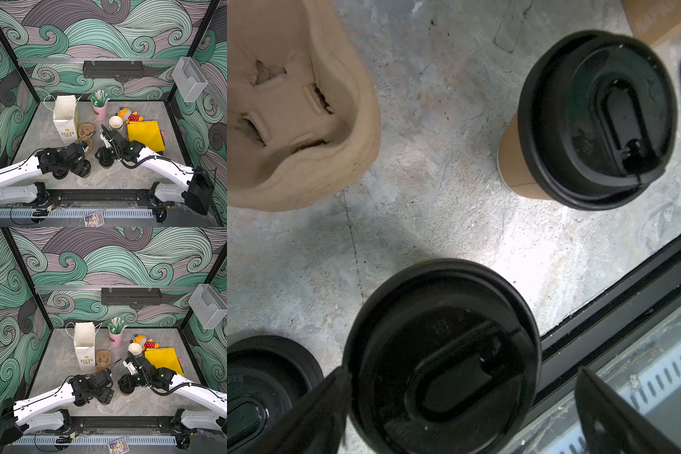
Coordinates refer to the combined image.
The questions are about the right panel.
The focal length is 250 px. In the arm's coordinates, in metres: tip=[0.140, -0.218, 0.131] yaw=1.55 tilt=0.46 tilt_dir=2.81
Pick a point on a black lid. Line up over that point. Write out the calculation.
Black lid: at (588, 122)
Spot straight below the gripper: (458, 372)
Error right in the image ≈ 0.066 m
Error up in the image ≈ 0.099 m
Image right, in the arm's axes = (cos(yaw), sin(yaw)) = (cos(1.55), sin(1.55)) = (0.021, 1.000)
Image up, in the arm's axes = (-sin(yaw), cos(yaw)) = (-1.000, 0.021)
Move = error right × image right + error up × image up = 0.066 × (0.021, 1.000) + 0.099 × (-1.000, 0.021) = (-0.098, 0.068) m
New position = tip + move = (0.140, -0.218) + (-0.098, 0.068) = (0.042, -0.150) m
Distance to move = √((-0.098)² + 0.068²) = 0.119 m
Lined up before the move (within 0.02 m)? 0.119 ≥ 0.02, so no
